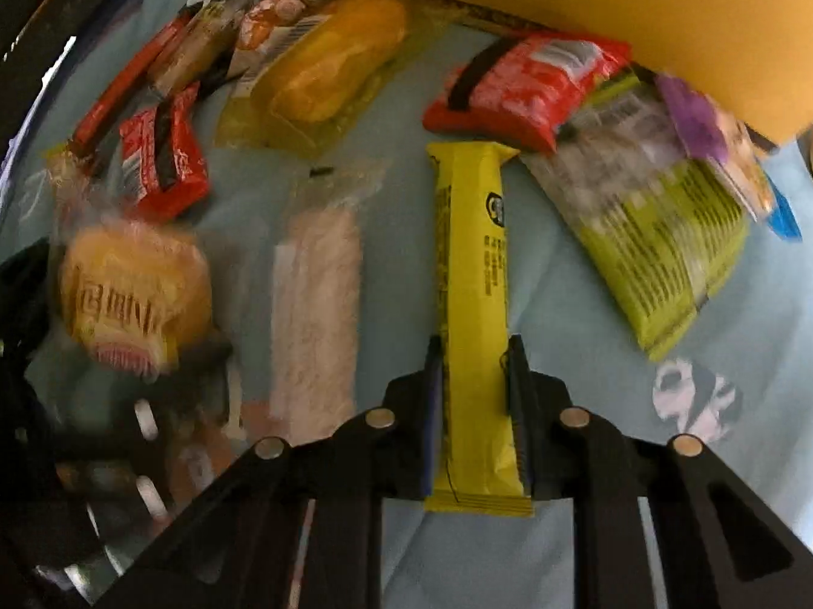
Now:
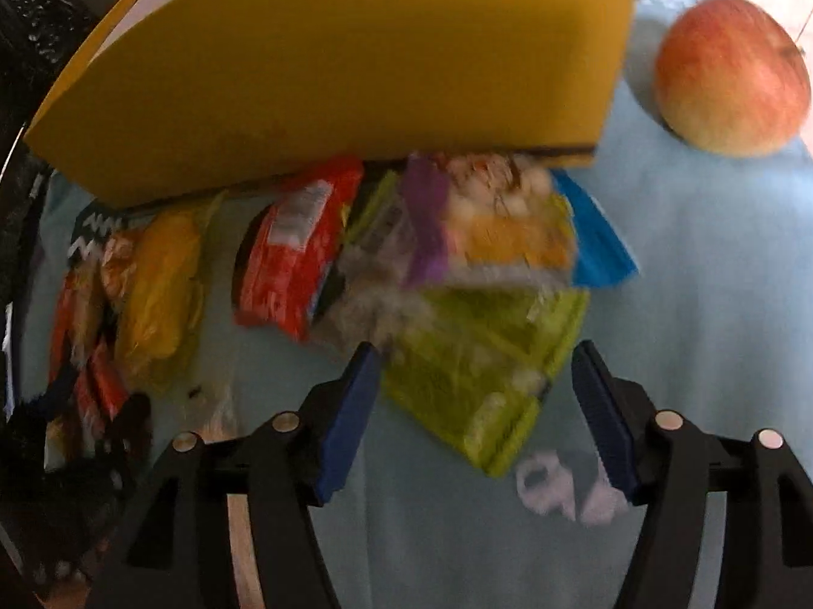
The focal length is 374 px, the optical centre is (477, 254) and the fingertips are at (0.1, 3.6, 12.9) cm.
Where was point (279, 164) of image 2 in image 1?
[548, 14]
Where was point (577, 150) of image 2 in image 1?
[763, 145]
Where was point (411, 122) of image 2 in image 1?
[680, 52]
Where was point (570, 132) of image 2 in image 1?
[768, 130]
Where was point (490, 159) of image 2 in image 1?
[727, 112]
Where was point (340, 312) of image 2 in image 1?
[571, 153]
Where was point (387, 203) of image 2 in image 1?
[625, 97]
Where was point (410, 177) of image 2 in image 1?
[667, 87]
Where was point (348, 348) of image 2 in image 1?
[571, 185]
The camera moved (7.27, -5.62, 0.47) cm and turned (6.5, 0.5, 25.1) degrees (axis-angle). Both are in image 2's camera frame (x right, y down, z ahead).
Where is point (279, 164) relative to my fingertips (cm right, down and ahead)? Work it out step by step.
In image 1: (548, 14)
Lens distortion: too large to triangulate
Estimated depth ~ 15.8 cm
Right of the camera ~ -9.5 cm
Down from the camera ~ -4.4 cm
From the fingertips = (right, down, depth) - fingertips = (-9.5, -4.4, 15.8) - (0.1, 3.6, 12.9) = (-9.6, -8.0, 2.9) cm
Between the fingers? no
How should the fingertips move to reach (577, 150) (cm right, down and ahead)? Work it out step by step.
In image 1: (763, 145)
Lens distortion: too large to triangulate
Estimated depth ~ 15.5 cm
Right of the camera ~ 4.4 cm
Down from the camera ~ -4.6 cm
From the fingertips = (right, down, depth) - fingertips = (4.4, -4.6, 15.5) - (0.1, 3.6, 12.9) = (4.3, -8.2, 2.6) cm
Between the fingers? no
